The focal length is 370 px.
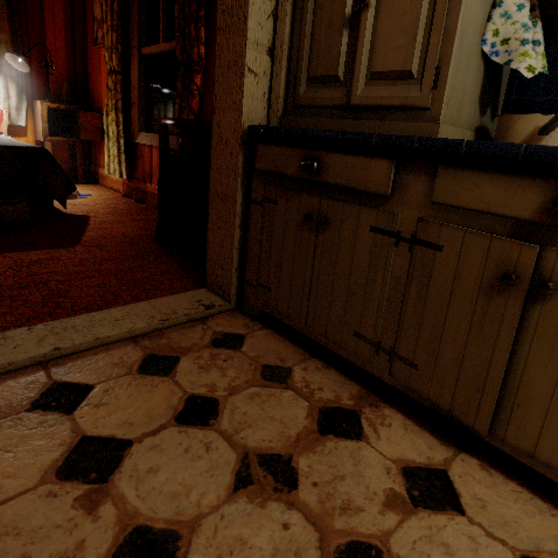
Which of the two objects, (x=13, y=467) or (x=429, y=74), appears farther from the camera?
(x=429, y=74)

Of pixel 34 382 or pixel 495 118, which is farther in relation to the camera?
pixel 495 118

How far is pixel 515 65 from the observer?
1029mm

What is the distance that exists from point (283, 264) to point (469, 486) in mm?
883

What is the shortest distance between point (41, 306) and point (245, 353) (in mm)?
901

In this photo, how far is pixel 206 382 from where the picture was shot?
125cm

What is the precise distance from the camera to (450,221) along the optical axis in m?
0.93

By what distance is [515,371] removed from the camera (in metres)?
0.88

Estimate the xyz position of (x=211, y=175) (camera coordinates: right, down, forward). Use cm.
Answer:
(-30, -47, 167)

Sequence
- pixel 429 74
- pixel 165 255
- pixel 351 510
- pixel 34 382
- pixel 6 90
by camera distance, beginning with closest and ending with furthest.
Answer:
pixel 351 510 → pixel 429 74 → pixel 34 382 → pixel 165 255 → pixel 6 90

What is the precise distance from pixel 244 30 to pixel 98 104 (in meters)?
3.85

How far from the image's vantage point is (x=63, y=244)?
2421mm

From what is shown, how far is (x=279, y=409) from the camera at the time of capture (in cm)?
115

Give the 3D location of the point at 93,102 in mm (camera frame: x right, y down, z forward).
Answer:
(-2238, -2171, 4529)

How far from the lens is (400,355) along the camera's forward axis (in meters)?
1.11

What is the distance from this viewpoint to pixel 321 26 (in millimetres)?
1274

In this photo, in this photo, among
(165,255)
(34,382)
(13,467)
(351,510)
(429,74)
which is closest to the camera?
(351,510)

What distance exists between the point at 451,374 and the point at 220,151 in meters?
1.23

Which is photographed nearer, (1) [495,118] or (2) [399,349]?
(2) [399,349]

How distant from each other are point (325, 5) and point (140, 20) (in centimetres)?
293

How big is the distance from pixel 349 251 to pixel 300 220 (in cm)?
24

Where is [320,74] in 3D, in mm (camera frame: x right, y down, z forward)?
(157, -767, 1318)

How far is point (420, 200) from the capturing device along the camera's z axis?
979 millimetres
